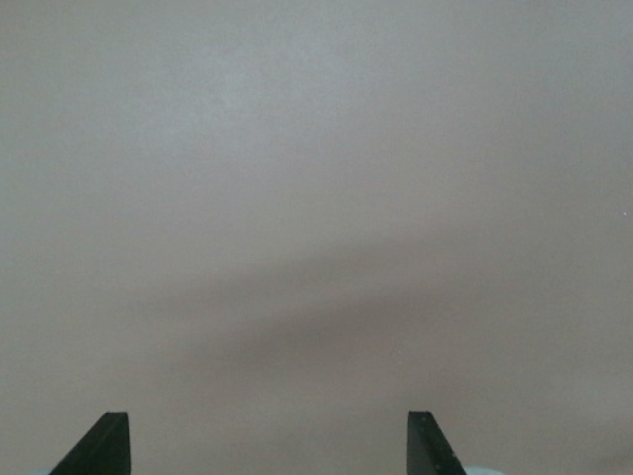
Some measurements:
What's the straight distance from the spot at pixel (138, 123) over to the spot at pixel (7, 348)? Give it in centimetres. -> I get 34 cm.
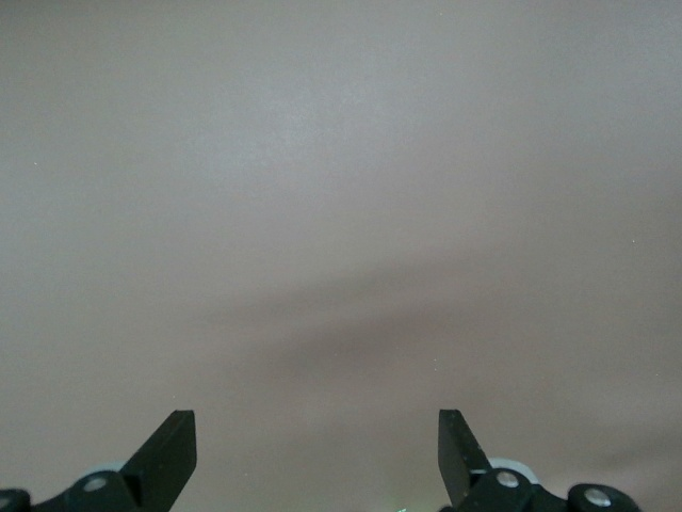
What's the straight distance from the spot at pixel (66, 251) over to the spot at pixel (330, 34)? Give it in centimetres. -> I get 46 cm.
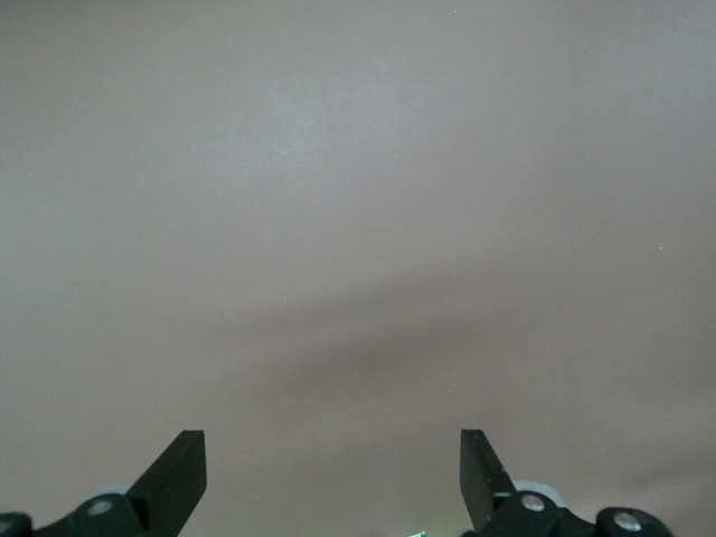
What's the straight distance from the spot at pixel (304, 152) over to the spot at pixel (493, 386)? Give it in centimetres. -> I get 42 cm.
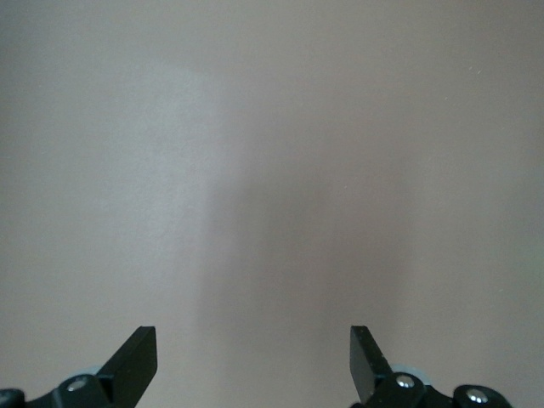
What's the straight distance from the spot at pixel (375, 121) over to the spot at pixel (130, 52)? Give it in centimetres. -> I get 30 cm.
